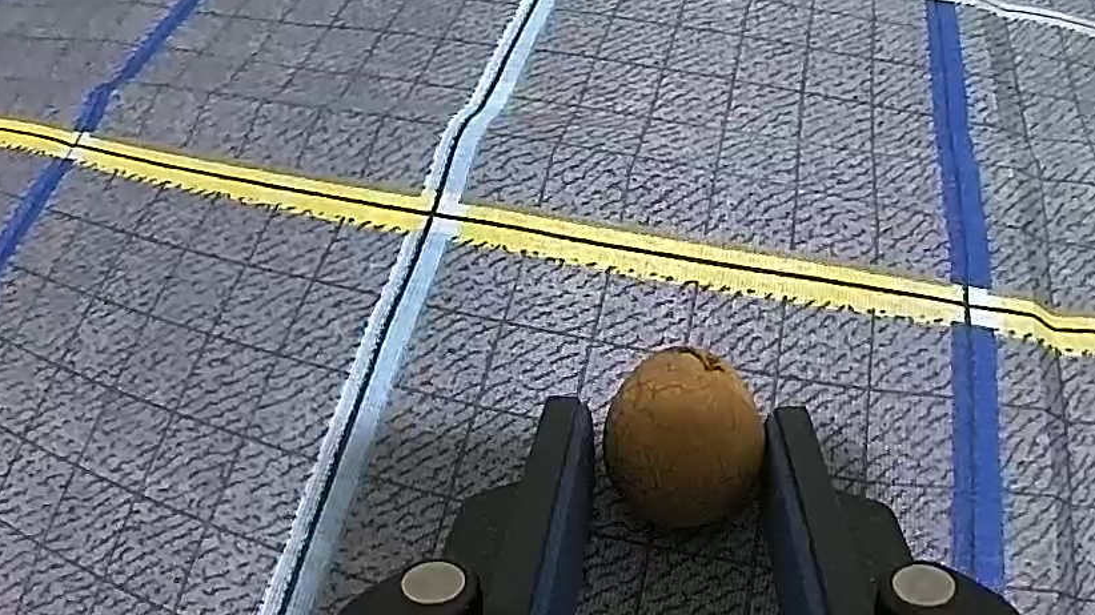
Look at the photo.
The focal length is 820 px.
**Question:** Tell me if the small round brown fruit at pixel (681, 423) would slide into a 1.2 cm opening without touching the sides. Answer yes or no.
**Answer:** No.

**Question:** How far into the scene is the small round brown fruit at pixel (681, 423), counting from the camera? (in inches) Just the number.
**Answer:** 4.3

